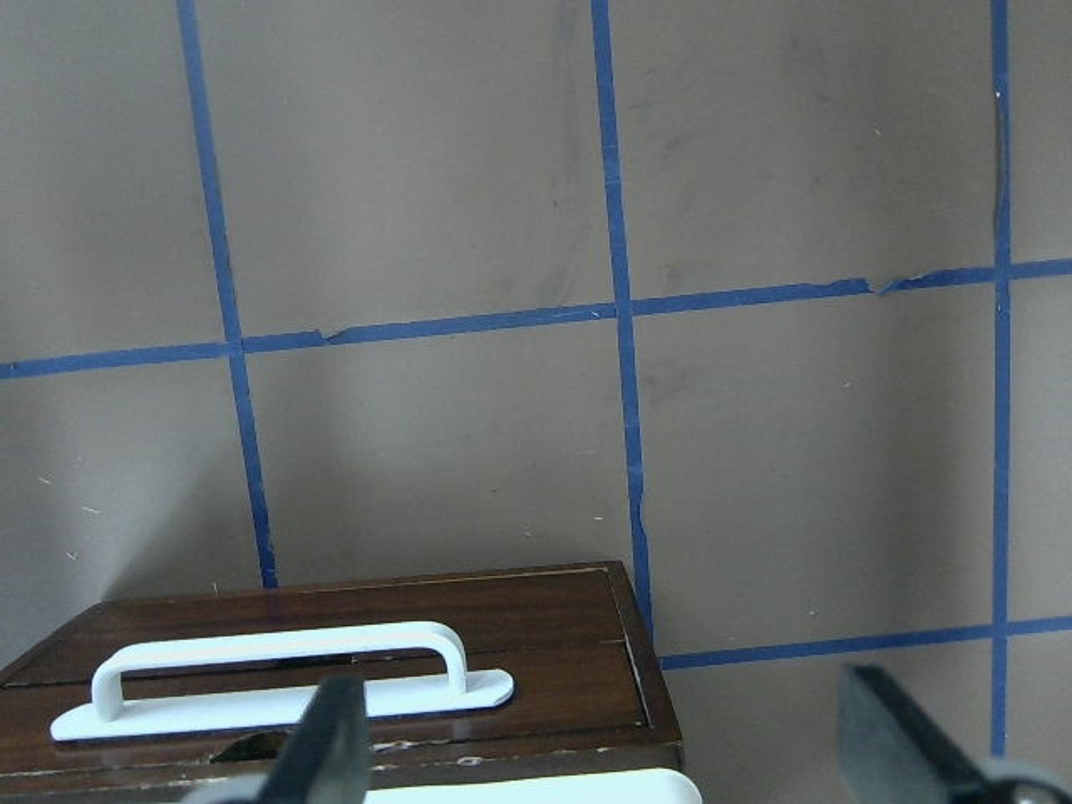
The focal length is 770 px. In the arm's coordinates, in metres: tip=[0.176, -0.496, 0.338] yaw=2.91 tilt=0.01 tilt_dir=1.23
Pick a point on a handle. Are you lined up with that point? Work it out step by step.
Handle: pixel (438, 637)
Where the gripper would land: (560, 439)
Error right in the image ≈ -0.058 m
Error up in the image ≈ -0.062 m
Image right, in the arm's axes = (cos(yaw), sin(yaw)) = (cos(2.91), sin(2.91)) = (-0.973, 0.230)
Image up, in the arm's axes = (-sin(yaw), cos(yaw)) = (-0.230, -0.973)
Move = error right × image right + error up × image up = -0.058 × (-0.973, 0.230) + (-0.062) × (-0.230, -0.973) = (0.071, 0.047) m
Goal = tip + move = (0.176, -0.496) + (0.071, 0.047) = (0.247, -0.449) m
Distance to move = √(0.071² + 0.047²) = 0.085 m
Lined up (within 0.02 m)? 0.085 ≥ 0.02, so no
